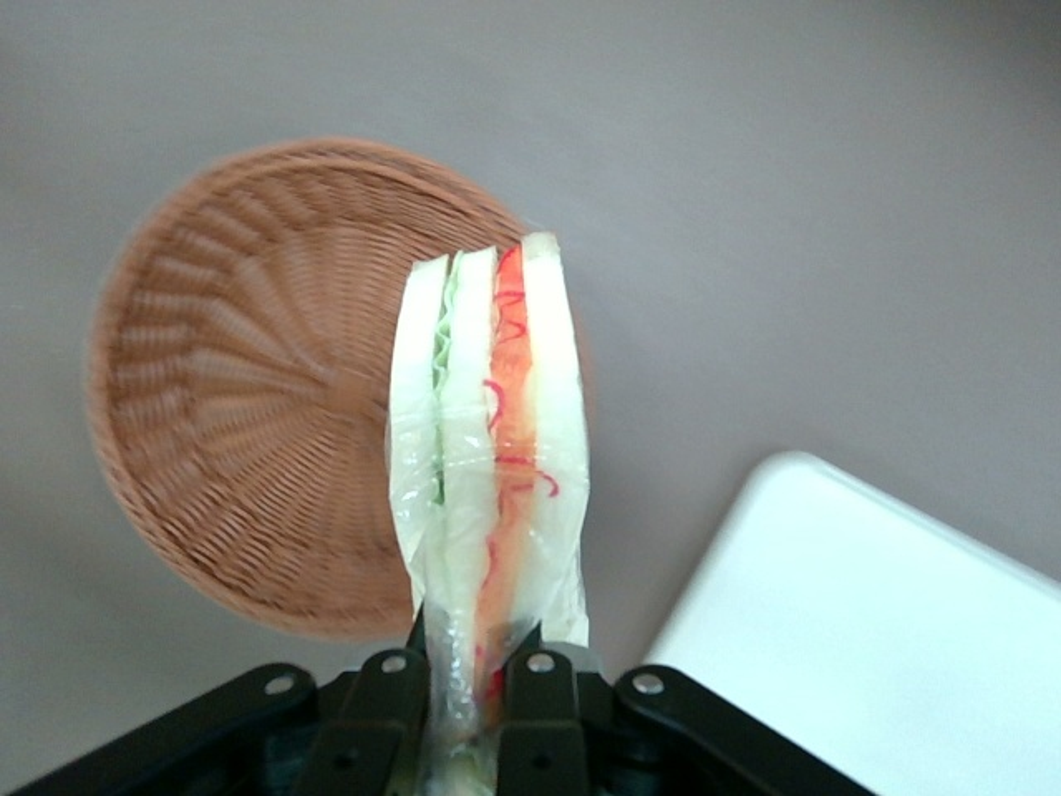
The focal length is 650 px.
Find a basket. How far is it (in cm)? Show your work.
Pixel: (249, 314)
Edges: (215, 599), (347, 140)
Apparent size = sqrt((347 - 215)^2 + (599 - 140)^2) = 478 px
Actual size ≈ 27.7 cm
Distance = focal length * actual size / apparent size = 650 * 27.7 / 478 = 37.7 cm
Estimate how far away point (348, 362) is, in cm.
41.1
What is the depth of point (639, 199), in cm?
40.7
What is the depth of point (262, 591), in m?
0.40
